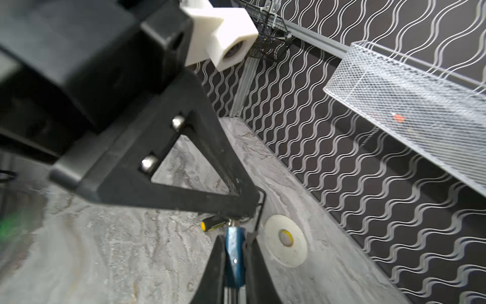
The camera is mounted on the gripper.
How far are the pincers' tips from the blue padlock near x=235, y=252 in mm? 12 mm from the fingertips.
